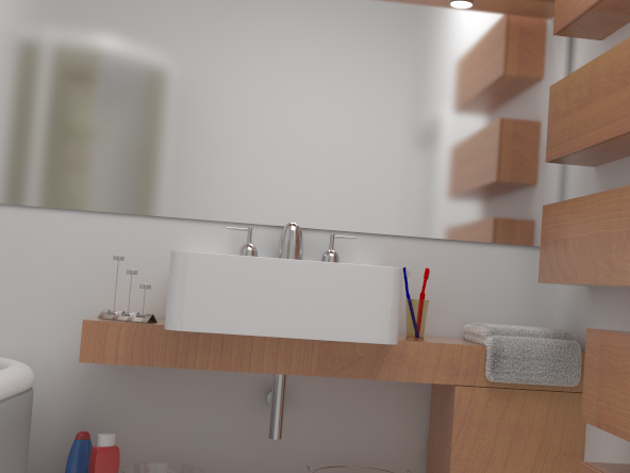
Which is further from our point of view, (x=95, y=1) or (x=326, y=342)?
(x=95, y=1)

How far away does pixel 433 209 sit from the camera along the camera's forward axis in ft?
10.6

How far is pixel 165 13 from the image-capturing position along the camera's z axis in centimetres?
318

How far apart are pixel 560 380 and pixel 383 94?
1.12 m

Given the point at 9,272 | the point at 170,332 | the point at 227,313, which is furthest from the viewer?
the point at 9,272

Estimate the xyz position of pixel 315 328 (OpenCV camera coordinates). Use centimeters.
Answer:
(0, 26, 263)

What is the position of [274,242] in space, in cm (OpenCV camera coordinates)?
(-14, 2, 318)

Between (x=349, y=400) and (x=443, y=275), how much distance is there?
0.53 meters

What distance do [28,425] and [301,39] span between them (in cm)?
150

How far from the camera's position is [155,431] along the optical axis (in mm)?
3128

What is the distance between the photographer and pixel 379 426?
10.4ft

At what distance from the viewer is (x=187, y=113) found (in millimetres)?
3169

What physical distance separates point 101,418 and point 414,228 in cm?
120

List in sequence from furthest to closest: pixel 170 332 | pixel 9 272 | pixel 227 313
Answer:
pixel 9 272 → pixel 170 332 → pixel 227 313

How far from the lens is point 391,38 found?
323cm

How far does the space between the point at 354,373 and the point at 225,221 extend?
0.71 m

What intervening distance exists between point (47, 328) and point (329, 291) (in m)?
1.03

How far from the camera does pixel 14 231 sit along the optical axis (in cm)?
312

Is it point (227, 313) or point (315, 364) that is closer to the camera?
point (227, 313)

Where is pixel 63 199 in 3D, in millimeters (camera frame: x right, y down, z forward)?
(-817, -120, 3129)

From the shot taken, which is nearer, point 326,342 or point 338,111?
point 326,342

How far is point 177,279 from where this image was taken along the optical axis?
2.62 metres

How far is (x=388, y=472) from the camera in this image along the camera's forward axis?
3.18 metres
